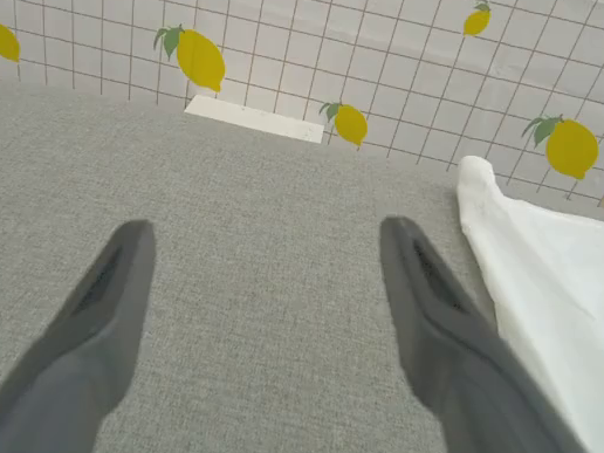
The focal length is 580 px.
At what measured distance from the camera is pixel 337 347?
0.262 metres

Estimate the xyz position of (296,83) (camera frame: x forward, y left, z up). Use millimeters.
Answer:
(917, 10, 231)

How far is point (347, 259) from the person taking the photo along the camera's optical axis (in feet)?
1.034

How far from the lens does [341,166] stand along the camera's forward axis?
0.400 m

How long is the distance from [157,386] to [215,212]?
4.88 inches

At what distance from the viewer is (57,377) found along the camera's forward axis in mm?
75

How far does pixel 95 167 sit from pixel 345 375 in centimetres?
19.5

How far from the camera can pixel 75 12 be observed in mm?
880

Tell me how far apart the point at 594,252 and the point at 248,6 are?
0.647 meters

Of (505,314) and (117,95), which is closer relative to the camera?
(505,314)

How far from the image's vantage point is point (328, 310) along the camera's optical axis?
0.917 feet

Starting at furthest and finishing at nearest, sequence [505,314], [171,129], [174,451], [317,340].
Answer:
1. [171,129]
2. [505,314]
3. [317,340]
4. [174,451]

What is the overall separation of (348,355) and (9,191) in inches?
7.94

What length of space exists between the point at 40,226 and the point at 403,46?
0.700 m

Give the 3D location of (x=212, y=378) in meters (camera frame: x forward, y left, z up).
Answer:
(0.233, 0.037, -0.061)

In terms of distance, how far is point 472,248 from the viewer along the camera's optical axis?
34.5 centimetres

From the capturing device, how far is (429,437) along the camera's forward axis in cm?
23.4

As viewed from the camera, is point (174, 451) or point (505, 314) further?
point (505, 314)

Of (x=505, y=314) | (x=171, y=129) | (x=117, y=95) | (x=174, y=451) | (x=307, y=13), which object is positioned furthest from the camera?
(x=117, y=95)

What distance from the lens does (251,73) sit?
0.912m

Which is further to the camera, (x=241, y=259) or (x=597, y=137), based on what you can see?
(x=597, y=137)

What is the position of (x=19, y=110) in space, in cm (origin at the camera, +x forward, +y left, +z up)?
(37.9, 19.7, 8.1)

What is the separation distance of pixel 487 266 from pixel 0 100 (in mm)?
342
